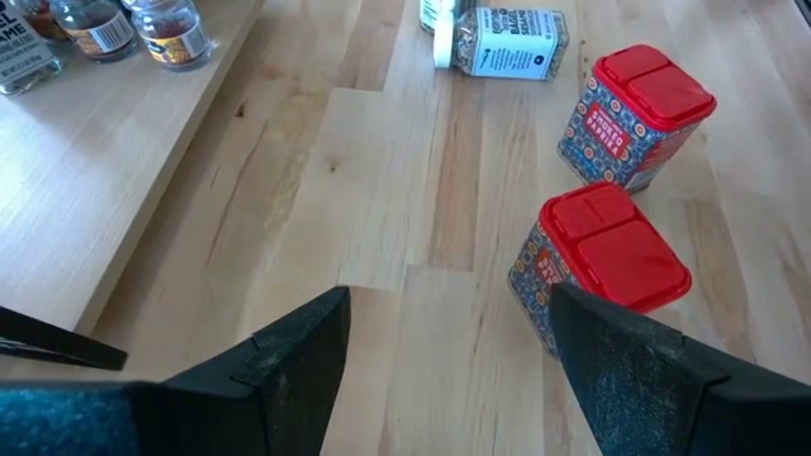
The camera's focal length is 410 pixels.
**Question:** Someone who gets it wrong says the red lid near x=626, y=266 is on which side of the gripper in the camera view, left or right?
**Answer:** Left.

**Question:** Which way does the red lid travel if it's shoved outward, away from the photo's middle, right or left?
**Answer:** Right.

